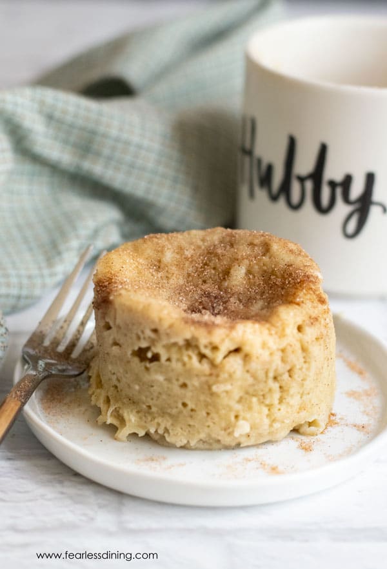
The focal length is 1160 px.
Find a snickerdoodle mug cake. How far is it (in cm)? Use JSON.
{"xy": [212, 340], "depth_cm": 36.9}
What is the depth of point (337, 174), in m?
0.490
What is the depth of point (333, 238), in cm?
50.2
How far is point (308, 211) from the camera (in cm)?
50.2
